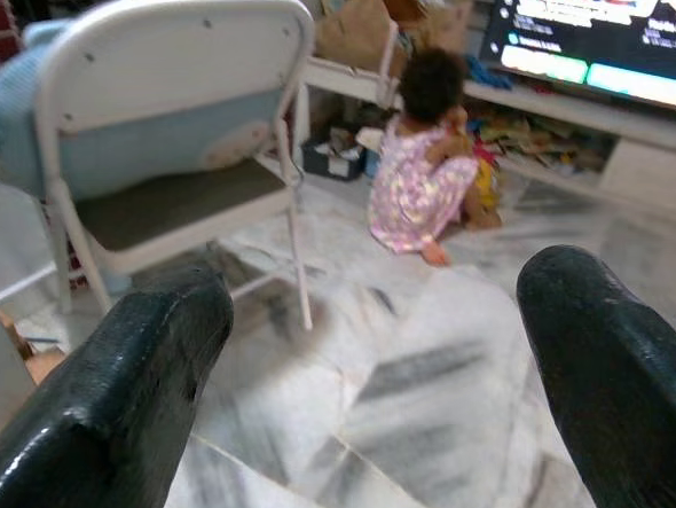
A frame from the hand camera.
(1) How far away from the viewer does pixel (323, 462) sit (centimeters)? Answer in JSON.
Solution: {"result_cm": 88}
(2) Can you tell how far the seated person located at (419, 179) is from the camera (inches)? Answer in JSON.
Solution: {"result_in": 53}
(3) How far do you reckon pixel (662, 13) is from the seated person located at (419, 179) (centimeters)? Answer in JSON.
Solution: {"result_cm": 106}
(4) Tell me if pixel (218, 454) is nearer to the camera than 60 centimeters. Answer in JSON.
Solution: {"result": false}
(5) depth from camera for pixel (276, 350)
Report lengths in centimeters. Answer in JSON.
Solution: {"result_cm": 108}
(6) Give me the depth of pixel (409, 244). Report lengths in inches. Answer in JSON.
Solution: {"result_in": 56}
